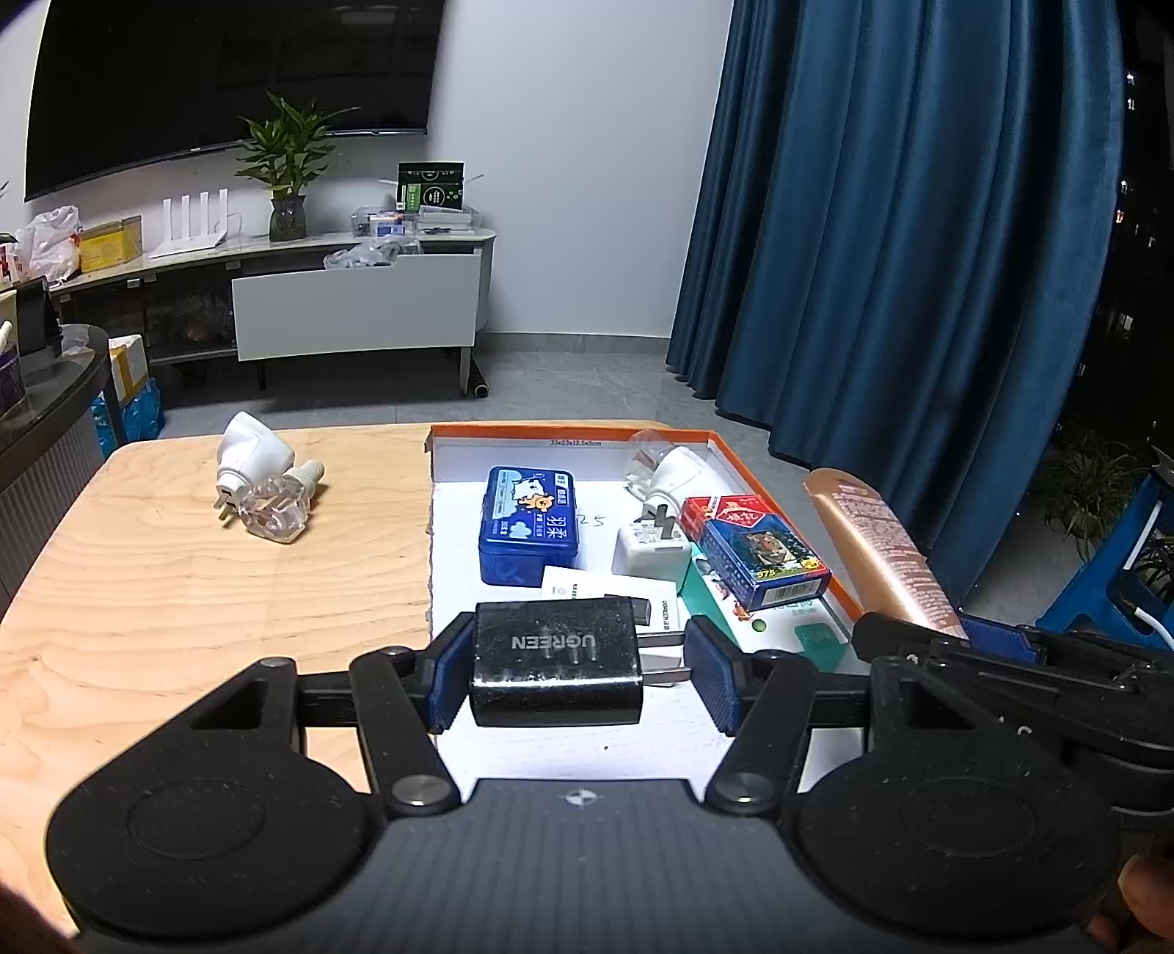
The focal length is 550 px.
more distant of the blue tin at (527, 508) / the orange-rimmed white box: The blue tin.
